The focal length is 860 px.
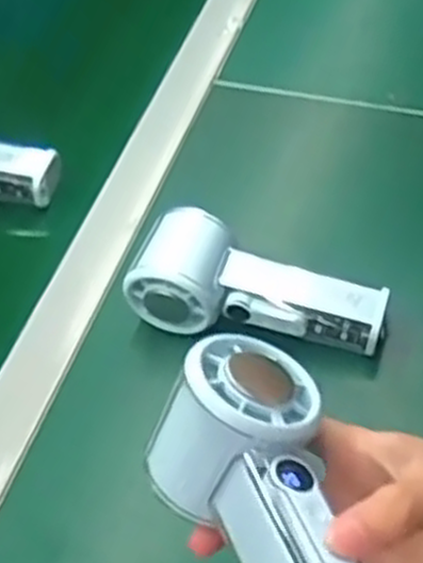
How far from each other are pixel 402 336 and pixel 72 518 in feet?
0.710

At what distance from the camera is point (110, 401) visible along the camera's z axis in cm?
50.2

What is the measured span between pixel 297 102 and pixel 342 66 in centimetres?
27.0

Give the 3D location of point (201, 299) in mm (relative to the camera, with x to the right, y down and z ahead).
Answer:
(-5, 11, 504)

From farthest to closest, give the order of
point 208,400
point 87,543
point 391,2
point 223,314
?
point 391,2, point 223,314, point 87,543, point 208,400

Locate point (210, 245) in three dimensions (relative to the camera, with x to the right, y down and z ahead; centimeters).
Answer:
(0.0, -2.2, 51.9)

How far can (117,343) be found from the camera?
529 millimetres

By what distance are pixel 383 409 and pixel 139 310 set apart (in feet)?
0.527

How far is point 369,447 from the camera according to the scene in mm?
334

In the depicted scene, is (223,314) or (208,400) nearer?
(208,400)

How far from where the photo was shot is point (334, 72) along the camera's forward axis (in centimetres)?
92.4

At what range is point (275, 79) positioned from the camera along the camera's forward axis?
94.0 centimetres

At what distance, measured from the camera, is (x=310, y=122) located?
675mm

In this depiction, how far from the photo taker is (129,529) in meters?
0.470

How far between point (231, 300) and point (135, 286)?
5.8 cm

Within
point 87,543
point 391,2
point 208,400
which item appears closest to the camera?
point 208,400

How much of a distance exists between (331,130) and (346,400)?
250mm

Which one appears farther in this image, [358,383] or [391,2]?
[391,2]

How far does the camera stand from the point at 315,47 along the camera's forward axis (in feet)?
2.966

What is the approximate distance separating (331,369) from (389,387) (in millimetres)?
37

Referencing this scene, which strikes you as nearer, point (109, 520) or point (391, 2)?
point (109, 520)

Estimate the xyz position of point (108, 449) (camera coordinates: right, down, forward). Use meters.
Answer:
(-0.057, 0.094, 0.487)

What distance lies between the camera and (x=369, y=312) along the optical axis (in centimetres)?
49.8
